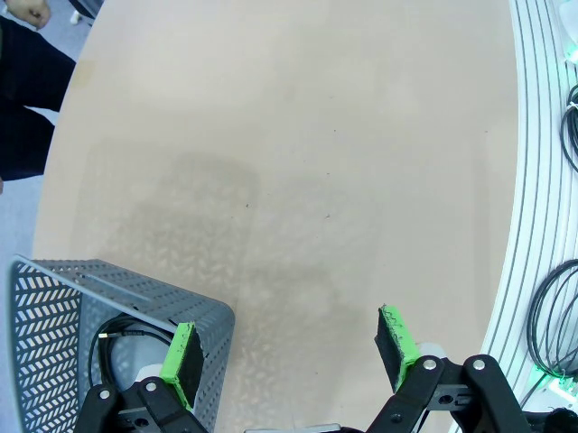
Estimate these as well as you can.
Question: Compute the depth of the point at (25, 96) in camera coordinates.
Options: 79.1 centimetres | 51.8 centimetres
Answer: 51.8 centimetres

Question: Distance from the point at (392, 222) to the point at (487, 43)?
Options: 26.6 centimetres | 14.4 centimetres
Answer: 26.6 centimetres

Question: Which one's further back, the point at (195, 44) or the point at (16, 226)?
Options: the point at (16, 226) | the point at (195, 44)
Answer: the point at (16, 226)

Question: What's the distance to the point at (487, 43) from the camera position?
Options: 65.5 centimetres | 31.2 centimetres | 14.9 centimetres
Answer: 31.2 centimetres

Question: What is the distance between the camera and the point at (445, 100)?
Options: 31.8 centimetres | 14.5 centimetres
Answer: 31.8 centimetres

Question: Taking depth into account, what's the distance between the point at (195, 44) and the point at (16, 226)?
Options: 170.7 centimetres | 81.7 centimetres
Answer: 170.7 centimetres

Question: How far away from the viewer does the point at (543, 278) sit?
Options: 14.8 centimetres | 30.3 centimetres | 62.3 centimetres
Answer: 30.3 centimetres

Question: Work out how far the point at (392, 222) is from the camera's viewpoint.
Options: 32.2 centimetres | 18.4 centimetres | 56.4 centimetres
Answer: 32.2 centimetres

